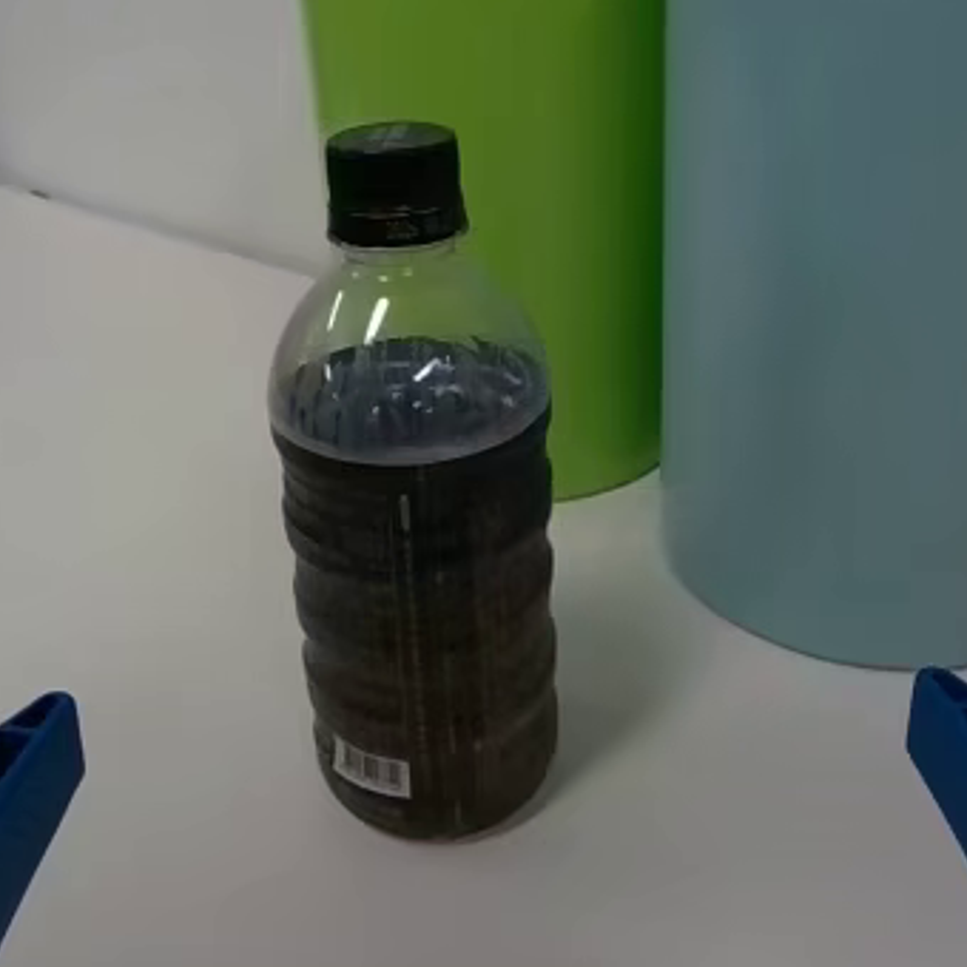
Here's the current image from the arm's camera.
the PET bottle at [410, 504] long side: 18.4 centimetres.
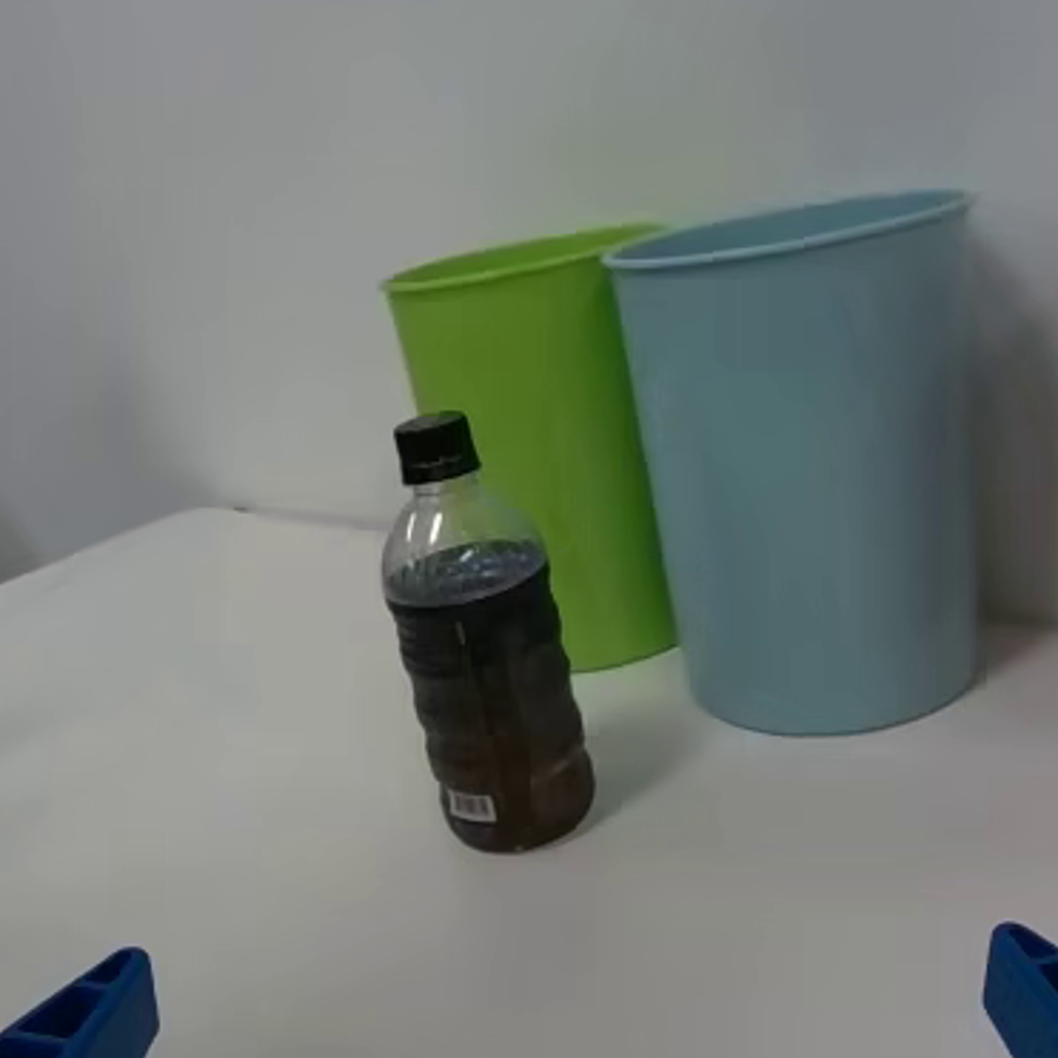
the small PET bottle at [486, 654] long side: 18.5 centimetres.
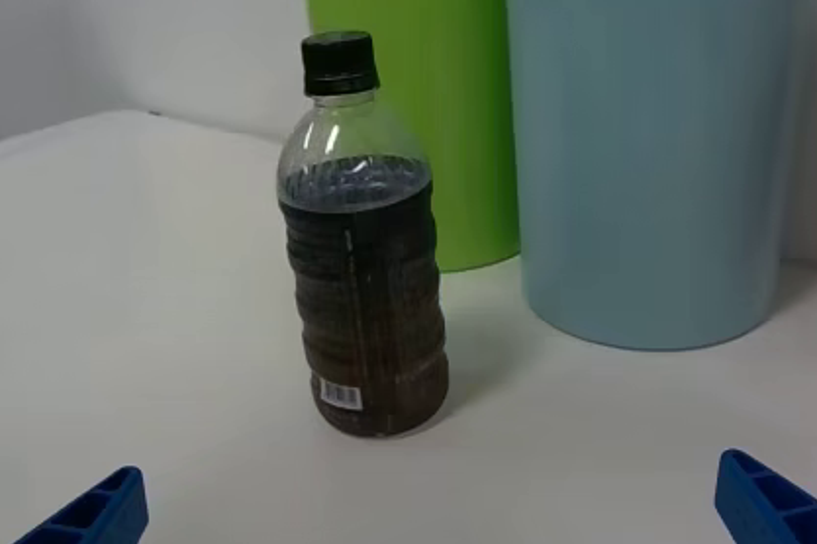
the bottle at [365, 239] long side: 18.4 centimetres.
